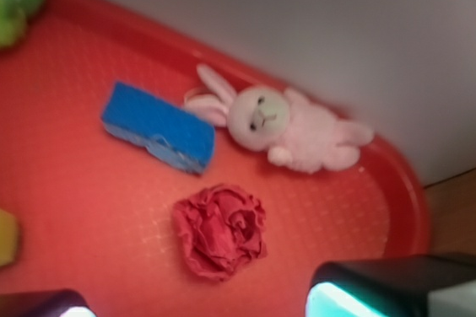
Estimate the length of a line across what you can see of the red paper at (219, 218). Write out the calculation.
Actual size: about 3.8 cm
Opposite edges: (211, 188), (235, 272)
Size in the image = sqrt((235 - 211)^2 + (272 - 188)^2) = 87 px
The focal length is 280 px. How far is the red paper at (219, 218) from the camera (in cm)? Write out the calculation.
Depth = focal length * actual size / size in the image = 280 * 3.8 / 87 = 12.2 cm
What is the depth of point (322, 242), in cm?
17.0
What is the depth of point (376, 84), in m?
0.148
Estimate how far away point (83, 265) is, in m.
0.147
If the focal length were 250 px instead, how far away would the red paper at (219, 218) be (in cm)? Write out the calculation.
Depth = focal length * actual size / size in the image = 250 * 3.8 / 87 = 10.9 cm
